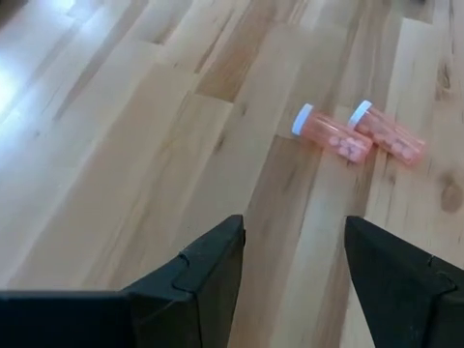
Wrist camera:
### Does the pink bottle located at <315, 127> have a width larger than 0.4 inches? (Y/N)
Y

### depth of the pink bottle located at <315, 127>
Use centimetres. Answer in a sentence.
Relative to the camera, the pink bottle located at <315, 127> sits at a depth of 25.9 centimetres.

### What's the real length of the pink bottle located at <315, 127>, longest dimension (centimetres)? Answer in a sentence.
The estimate for the length of the pink bottle located at <315, 127> is 6.5 centimetres.

